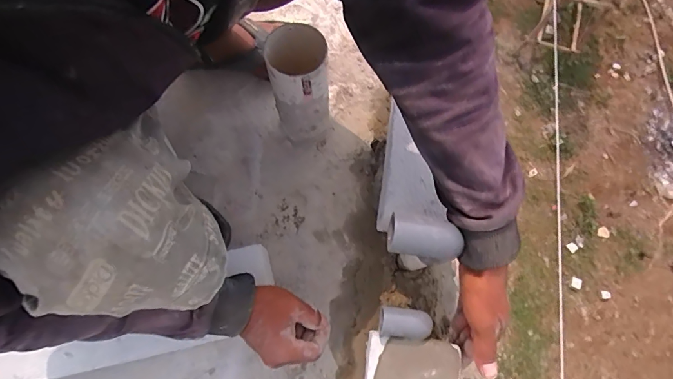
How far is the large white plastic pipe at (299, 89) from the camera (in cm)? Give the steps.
Edges: (294, 22), (297, 142)
Real size ~ 17.0 cm
Size in the image = sqrt((297 - 294)**2 + (142 - 22)**2) = 120 px
Focal length ~ 400 px
Depth = focal length * real size / size in the image = 400 * 17.0 / 120 = 56.7 cm
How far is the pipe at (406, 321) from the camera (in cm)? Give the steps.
Edges: (379, 320), (433, 326)
Real size ~ 5.8 cm
Size in the image = sqrt((433 - 379)**2 + (326 - 320)**2) = 54 px
Depth = focal length * real size / size in the image = 400 * 5.8 / 54 = 43.0 cm
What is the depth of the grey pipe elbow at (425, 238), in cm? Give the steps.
Edges: (387, 232), (463, 249)
Real size ~ 7.9 cm
Size in the image = sqrt((463 - 387)**2 + (249 - 232)**2) = 78 px
Depth = focal length * real size / size in the image = 400 * 7.9 / 78 = 40.5 cm
